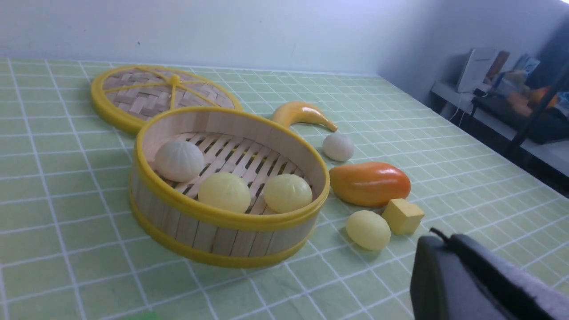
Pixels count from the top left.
| farther from camera (the spot at pixel (414,116) vs the spot at pixel (55,274)) | The spot at pixel (414,116). |
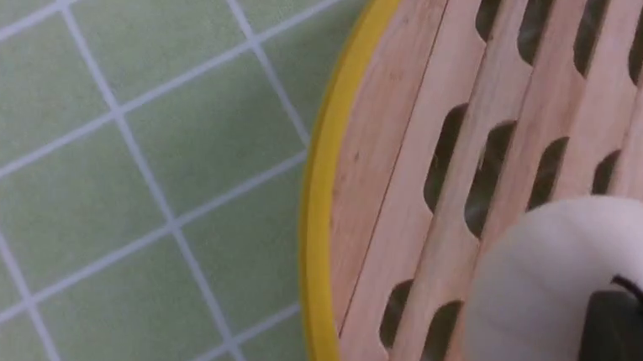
| farther from camera (the spot at pixel (431,303) vs the spot at pixel (223,218)) | The spot at pixel (223,218). |
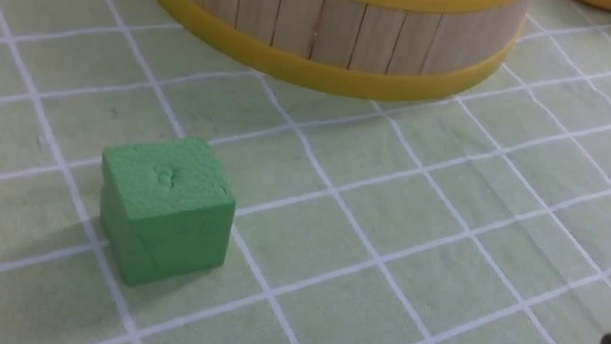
| farther from camera (the spot at pixel (185,2) vs the spot at pixel (537,274)) | The spot at pixel (185,2). |
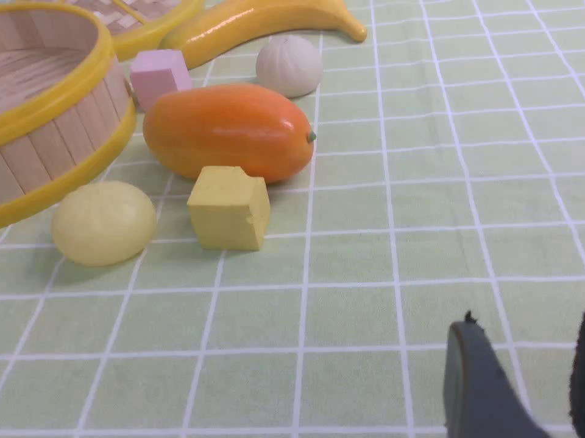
| farther from camera (the spot at pixel (495,380) vs the spot at pixel (584,220)) | The spot at pixel (584,220). |
